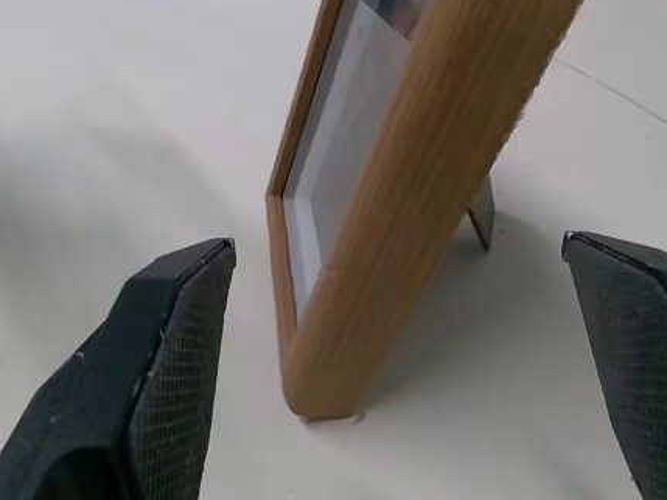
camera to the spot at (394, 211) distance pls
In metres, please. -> 0.150 metres
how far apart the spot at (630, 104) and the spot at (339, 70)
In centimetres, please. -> 18.6 centimetres
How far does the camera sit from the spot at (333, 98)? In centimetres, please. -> 22.9 centimetres
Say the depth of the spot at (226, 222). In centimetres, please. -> 29.4 centimetres
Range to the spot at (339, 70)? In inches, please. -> 8.9 inches
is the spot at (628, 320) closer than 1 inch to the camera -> no
